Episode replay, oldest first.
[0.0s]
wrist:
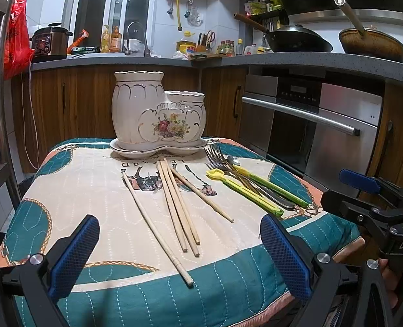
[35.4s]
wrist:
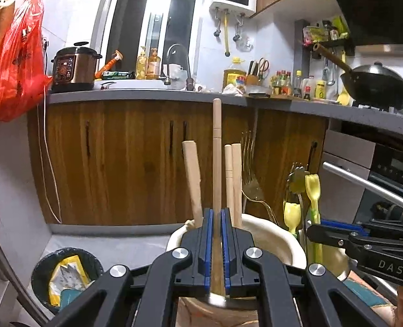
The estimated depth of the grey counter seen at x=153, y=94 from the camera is 83.3 cm.
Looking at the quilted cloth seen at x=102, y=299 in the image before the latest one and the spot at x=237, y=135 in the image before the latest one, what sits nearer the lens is the quilted cloth seen at x=102, y=299 in the image before the latest one.
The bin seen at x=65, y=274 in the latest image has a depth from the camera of 47.0 cm.
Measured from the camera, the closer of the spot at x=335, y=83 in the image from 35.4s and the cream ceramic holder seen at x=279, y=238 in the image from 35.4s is the cream ceramic holder seen at x=279, y=238 in the image from 35.4s.
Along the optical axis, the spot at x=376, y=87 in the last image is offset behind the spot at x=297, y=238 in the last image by 30.0 cm.
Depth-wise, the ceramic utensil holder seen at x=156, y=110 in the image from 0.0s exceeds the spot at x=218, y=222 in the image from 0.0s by 11.1 cm.
